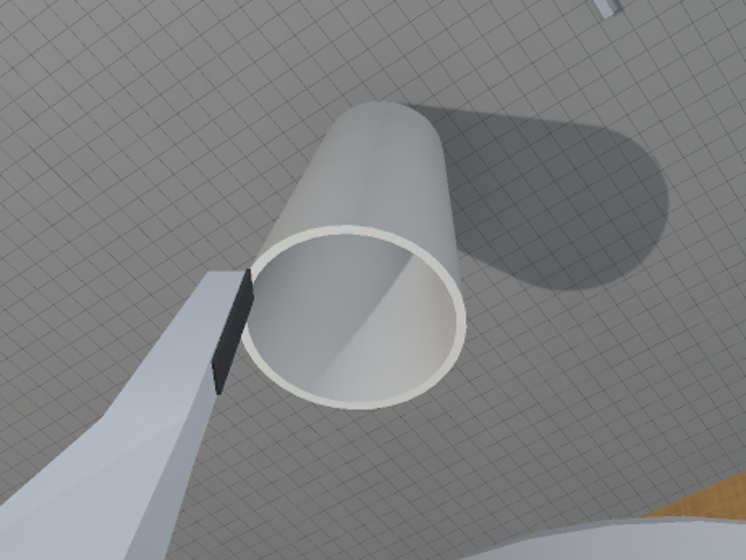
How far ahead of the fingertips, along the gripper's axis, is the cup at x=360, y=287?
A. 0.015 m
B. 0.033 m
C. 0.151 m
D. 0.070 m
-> C
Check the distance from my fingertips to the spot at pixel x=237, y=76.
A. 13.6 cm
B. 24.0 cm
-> B
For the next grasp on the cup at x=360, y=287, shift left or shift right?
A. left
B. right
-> A
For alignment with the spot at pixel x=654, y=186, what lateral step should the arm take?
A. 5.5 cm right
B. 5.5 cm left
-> A
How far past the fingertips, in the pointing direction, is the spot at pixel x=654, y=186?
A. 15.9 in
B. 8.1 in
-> B
